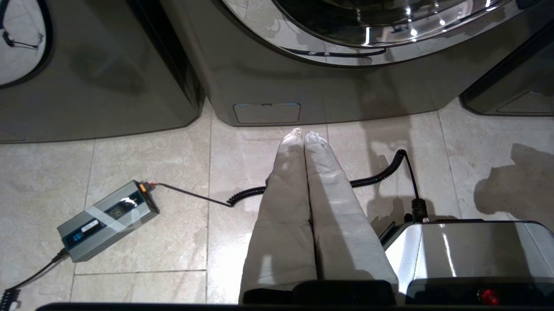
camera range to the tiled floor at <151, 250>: 71.4 cm
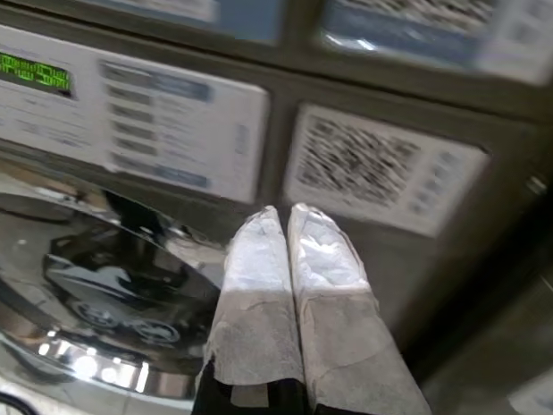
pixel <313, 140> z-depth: 33.5 cm
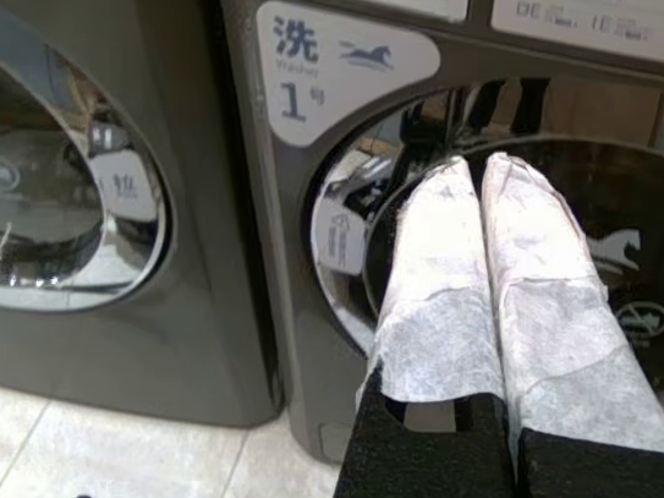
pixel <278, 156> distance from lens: 73.3 cm
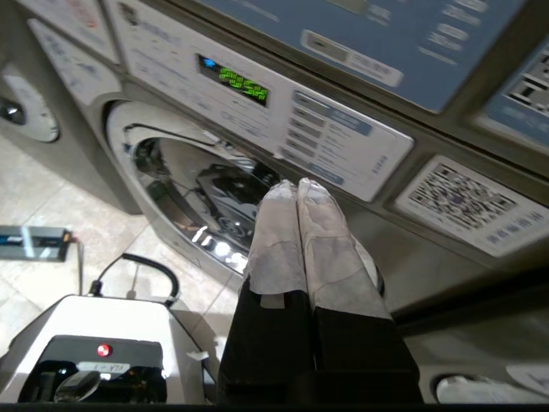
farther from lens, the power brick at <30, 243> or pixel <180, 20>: The power brick at <30, 243>
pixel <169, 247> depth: 119.9 cm
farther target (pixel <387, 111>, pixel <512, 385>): Pixel <512, 385>
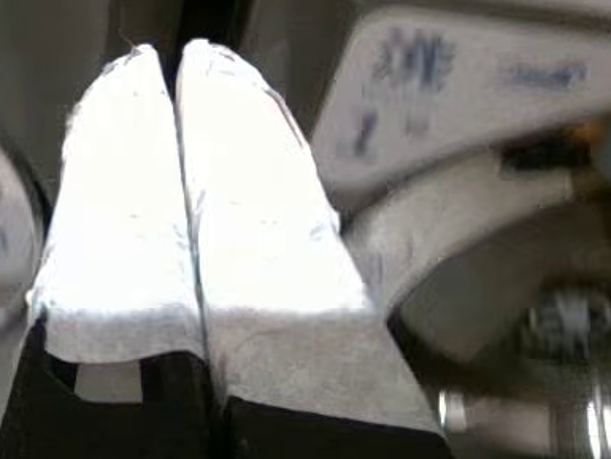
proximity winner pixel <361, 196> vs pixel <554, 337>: Pixel <361, 196>
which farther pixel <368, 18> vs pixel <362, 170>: Pixel <362, 170>
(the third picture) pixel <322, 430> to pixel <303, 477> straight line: 13.9 cm
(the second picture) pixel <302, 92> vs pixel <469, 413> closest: Pixel <302, 92>
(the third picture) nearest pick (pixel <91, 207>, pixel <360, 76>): Pixel <360, 76>
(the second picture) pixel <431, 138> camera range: 31.4 cm
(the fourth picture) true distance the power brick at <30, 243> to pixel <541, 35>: 129.6 cm
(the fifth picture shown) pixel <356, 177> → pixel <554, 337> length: 27.0 cm
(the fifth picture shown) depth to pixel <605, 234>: 66.8 cm
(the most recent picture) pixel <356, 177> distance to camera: 59.2 cm
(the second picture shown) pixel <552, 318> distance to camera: 40.9 cm
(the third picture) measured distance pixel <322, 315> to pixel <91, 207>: 28.5 cm
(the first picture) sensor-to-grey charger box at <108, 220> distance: 68.5 cm
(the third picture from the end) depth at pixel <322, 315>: 91.8 cm
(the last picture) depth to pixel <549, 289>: 73.2 cm
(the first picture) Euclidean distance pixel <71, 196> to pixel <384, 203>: 83.6 cm
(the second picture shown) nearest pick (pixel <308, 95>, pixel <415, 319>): Pixel <308, 95>
